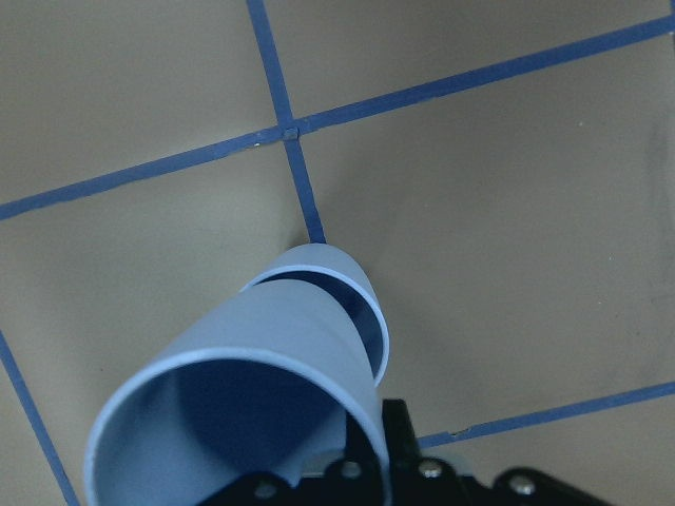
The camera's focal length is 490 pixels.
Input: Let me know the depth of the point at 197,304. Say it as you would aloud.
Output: Thirteen inches
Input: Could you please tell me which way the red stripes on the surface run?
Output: The stripes are actually blue rather than red, and they cross each other to form a grid.
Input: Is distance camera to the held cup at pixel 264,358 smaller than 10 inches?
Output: Yes
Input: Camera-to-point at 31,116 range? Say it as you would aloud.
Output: Twelve inches
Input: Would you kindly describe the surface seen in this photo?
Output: A plain beige-grey surface with a grid of lines
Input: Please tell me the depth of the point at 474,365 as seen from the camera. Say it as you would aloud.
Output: Thirteen inches
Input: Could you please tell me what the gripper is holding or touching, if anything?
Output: A light blue cup
